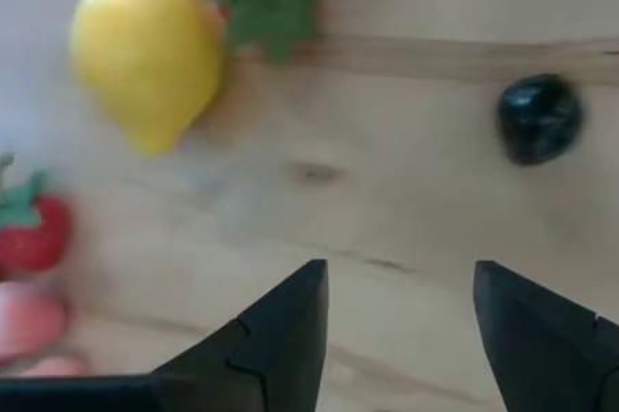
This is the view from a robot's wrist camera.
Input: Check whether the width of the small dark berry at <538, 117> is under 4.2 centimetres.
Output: yes
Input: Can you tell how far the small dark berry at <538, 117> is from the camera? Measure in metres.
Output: 0.121 metres, roughly.
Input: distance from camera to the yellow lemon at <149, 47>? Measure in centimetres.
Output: 14.5 centimetres from the camera.
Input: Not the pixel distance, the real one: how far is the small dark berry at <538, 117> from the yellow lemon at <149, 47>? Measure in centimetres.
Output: Just about 12.3 centimetres.
